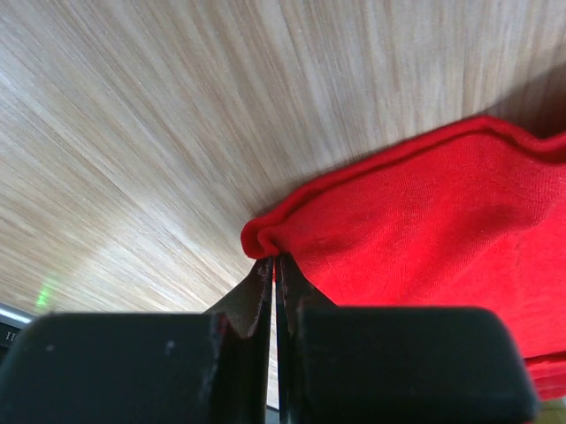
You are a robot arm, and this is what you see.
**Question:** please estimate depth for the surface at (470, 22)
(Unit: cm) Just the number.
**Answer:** 8.2

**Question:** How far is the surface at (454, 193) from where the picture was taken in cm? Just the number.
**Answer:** 12.5

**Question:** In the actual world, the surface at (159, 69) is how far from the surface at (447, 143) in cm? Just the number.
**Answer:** 8.7

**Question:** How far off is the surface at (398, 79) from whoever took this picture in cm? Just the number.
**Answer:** 9.3

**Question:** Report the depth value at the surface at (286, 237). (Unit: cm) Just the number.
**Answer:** 13.3

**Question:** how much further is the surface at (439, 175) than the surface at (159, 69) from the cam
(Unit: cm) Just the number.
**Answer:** 3.5

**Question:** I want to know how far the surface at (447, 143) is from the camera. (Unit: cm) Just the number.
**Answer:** 11.0

